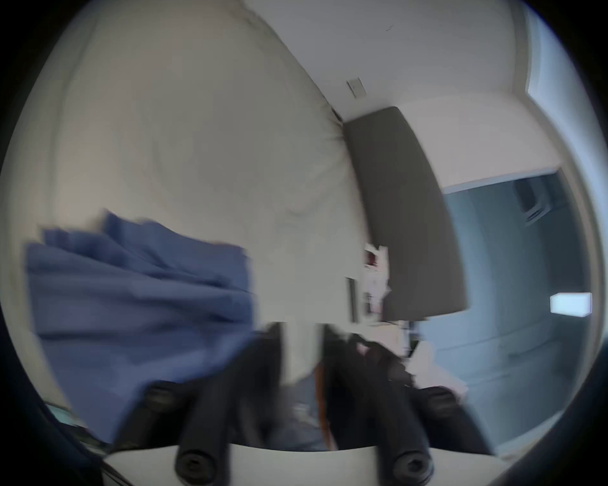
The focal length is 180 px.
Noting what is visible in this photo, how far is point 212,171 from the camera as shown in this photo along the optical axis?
0.750 ft

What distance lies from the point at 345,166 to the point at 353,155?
32.6 cm

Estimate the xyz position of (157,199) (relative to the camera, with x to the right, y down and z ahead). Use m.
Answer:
(-0.162, -0.048, 0.156)

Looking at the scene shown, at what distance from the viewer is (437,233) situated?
800mm

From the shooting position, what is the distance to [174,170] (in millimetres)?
176

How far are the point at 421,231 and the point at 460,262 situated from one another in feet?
0.887

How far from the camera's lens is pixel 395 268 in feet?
2.921

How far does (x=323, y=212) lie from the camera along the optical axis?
1.783 ft

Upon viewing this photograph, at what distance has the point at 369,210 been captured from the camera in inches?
41.13

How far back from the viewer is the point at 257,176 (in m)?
0.313

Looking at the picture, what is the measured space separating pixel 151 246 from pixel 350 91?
4.921ft

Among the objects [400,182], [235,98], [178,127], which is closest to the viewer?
[178,127]

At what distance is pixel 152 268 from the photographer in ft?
0.436

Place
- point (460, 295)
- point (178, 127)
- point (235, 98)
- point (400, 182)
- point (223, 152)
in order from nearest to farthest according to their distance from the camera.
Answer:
point (178, 127) < point (223, 152) < point (235, 98) < point (460, 295) < point (400, 182)

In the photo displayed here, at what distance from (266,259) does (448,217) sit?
38.80 inches

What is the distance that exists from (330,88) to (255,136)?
115.0 cm

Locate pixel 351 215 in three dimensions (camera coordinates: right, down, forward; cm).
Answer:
(21.6, -12.4, 80.8)

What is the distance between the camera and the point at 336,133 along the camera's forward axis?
101.7 centimetres

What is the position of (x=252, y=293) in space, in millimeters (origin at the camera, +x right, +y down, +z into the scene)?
(-75, 74, 252)

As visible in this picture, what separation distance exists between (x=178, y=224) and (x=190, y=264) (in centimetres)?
5.0

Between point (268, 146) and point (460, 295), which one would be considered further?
point (460, 295)

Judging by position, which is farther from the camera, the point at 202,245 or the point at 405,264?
the point at 405,264
